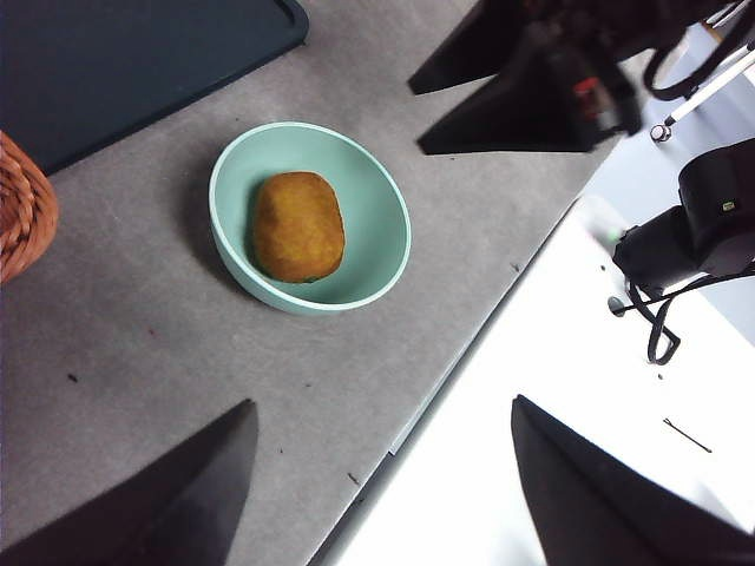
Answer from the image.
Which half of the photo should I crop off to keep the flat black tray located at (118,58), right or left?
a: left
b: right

b

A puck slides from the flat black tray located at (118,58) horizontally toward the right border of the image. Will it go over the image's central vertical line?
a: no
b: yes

b

